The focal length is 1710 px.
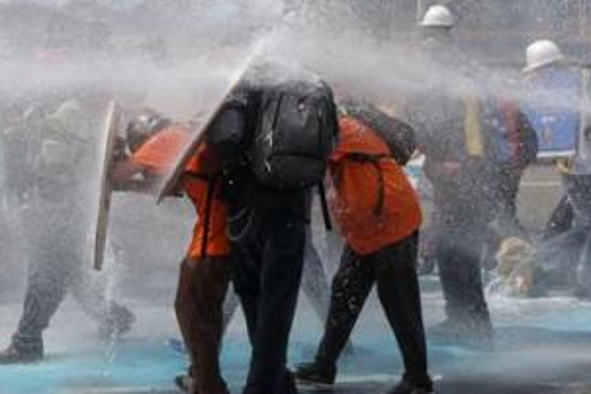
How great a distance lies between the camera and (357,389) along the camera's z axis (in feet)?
24.5

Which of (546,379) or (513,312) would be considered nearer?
(546,379)

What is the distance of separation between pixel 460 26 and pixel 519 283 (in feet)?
46.7

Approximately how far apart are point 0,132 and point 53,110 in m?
1.89

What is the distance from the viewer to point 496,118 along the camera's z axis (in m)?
9.15

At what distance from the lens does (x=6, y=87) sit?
32.6ft

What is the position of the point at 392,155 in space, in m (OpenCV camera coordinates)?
(0.41, -0.17, 7.24)

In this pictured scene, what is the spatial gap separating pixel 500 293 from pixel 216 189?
13.4ft

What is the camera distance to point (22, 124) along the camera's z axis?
9.16 metres

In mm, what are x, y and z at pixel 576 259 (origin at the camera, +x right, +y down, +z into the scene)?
(1699, 380, 10319)

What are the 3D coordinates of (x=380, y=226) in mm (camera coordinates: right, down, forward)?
(358, 123, 7199)

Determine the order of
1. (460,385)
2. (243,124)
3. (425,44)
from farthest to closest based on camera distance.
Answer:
(425,44) → (460,385) → (243,124)

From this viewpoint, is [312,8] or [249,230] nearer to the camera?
[249,230]

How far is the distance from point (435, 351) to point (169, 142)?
7.50 ft

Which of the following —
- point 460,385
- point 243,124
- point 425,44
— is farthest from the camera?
point 425,44

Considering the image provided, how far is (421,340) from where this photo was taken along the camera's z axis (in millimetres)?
7174

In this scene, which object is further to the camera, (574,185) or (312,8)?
(574,185)

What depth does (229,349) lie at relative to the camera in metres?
8.43

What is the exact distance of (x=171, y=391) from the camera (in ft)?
24.1

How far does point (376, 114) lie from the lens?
728 cm

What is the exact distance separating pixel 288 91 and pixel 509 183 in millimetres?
3337

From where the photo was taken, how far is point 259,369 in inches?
252

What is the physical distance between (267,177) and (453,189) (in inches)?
110
